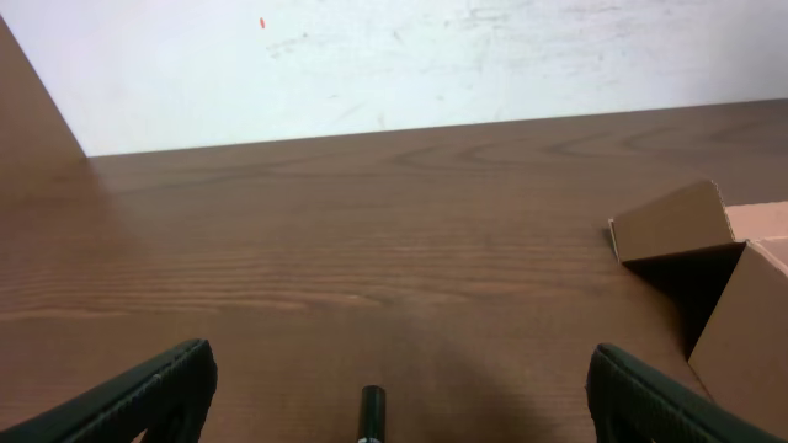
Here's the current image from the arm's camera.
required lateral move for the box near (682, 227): Right.
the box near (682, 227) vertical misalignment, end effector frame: 3.8cm down.
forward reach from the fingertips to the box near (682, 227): 14.8cm.
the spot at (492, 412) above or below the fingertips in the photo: Below.
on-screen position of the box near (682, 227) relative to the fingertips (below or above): Above.
